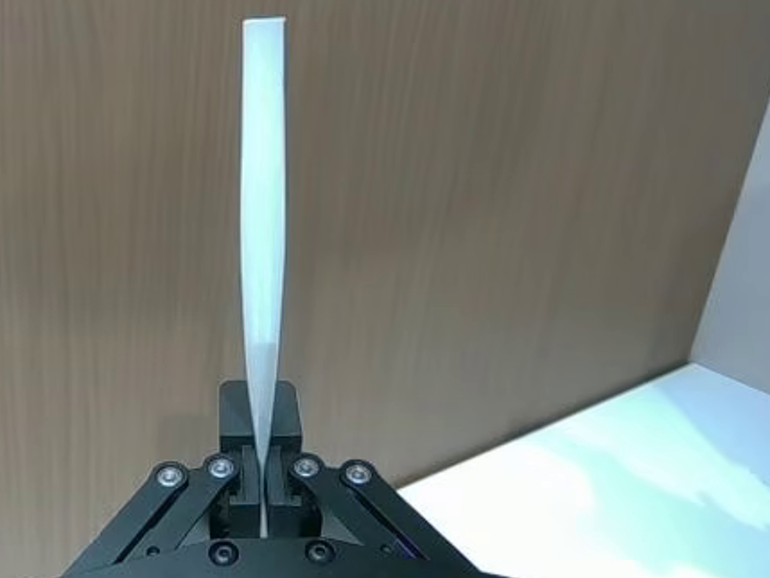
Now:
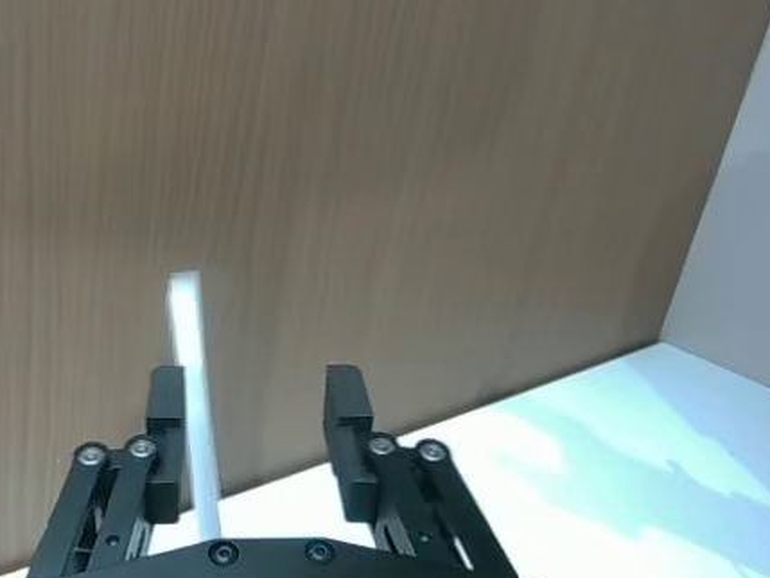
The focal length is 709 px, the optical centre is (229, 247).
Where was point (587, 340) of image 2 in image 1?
[615, 366]
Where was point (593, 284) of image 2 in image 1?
[618, 313]
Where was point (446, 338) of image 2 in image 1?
[471, 377]
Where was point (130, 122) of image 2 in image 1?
[157, 209]
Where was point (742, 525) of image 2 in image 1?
out of view
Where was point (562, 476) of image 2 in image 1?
[591, 512]
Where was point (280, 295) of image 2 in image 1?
[306, 352]
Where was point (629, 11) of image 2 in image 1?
[643, 50]
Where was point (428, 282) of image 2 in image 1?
[451, 327]
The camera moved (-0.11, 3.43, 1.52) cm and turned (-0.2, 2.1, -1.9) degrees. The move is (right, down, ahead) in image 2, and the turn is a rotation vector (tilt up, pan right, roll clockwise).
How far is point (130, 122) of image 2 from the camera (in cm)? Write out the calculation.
Match in image 1: (157, 209)
Lens distortion: small
Without the rotation = (157, 209) rotated by (0.2, -2.1, 1.9) degrees = (132, 204)
Shift in y = 204 - 122 = 82 px
Pixels from centre = 204 - 247 = -43 px
Depth = (focal length * move down - pixels from centre * move ahead) / shift = (709 * 3.43 - (-43) * 1.52) / 82 = (2431.87 - (-65.36)) / 82 = 2497.23 / 82 = 30.5 cm
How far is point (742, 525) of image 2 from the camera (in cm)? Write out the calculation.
Match in image 1: out of view, so can't triangulate
Depth ~ 46.9 cm
